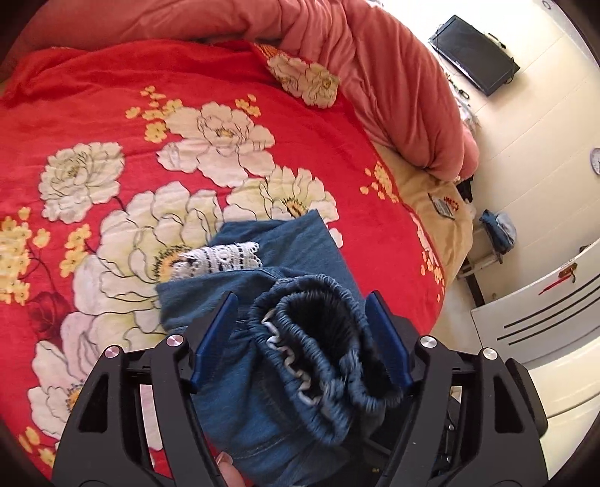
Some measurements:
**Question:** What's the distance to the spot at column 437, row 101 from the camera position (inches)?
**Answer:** approx. 15.5 inches

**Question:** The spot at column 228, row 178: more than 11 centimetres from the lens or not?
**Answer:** yes

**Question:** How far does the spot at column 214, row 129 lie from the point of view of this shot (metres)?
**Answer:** approx. 0.273 metres

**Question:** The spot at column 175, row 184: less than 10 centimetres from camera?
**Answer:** no

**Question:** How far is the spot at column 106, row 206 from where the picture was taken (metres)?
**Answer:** approx. 0.161 metres

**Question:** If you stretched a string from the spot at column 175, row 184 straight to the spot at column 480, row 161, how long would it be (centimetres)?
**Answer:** approx. 207.5 centimetres

